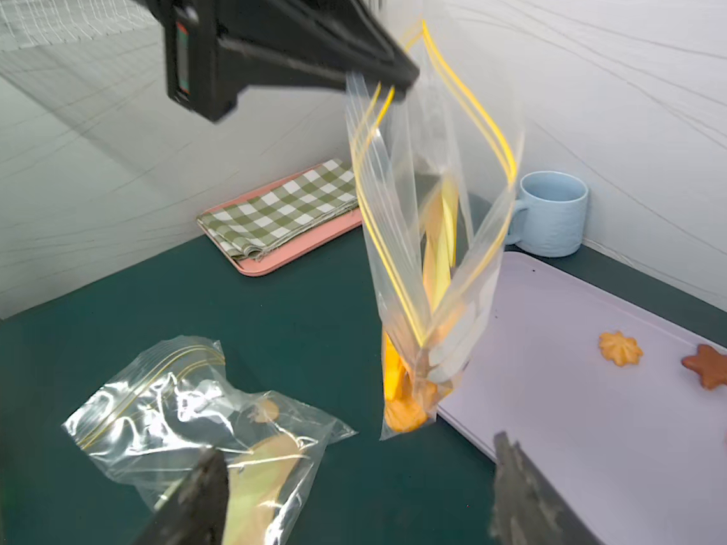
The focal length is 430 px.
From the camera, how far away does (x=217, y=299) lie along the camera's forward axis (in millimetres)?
603

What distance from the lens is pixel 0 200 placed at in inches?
22.16

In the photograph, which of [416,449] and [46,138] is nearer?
[416,449]

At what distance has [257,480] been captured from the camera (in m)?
0.392

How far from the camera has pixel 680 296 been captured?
575 millimetres

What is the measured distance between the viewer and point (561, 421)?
44.3cm

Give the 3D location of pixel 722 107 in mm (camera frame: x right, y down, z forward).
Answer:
(399, -172, 467)

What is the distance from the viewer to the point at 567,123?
61.2 cm

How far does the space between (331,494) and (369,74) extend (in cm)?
34.8

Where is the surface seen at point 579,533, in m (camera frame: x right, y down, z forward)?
(0.034, 0.039, 0.073)

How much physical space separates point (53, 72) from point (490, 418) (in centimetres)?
65.6

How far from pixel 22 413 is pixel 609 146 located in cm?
77.4

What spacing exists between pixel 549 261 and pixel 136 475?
56.1 cm

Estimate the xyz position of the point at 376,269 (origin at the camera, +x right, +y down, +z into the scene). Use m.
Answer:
(0.006, -0.002, 0.173)

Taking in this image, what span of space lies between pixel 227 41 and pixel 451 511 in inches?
14.71

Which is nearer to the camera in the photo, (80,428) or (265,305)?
(80,428)

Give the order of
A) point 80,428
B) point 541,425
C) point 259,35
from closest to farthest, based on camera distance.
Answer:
1. point 259,35
2. point 80,428
3. point 541,425

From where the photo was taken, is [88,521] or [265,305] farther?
[265,305]

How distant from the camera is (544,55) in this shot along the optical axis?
596 mm

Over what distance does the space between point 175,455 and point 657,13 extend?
66.6 cm

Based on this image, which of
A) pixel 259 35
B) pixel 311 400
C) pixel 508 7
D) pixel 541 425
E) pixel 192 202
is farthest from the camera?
pixel 192 202

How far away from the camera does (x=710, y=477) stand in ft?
1.297

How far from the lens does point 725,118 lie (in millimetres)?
470
